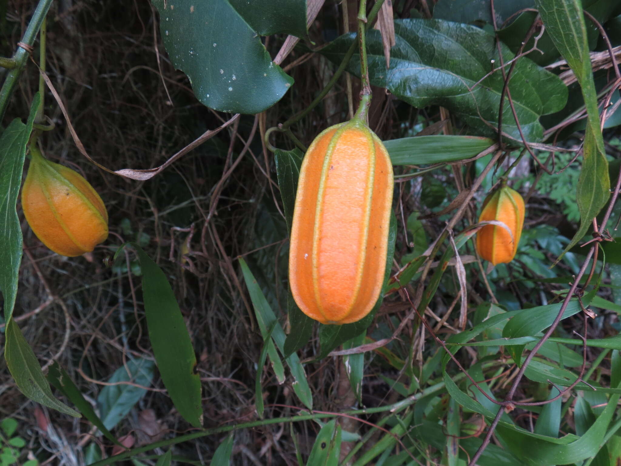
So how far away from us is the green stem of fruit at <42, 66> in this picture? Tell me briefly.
Roughly 185 mm.

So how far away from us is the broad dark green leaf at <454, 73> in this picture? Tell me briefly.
Roughly 200 mm.

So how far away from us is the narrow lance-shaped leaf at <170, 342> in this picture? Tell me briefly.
Roughly 235 mm.

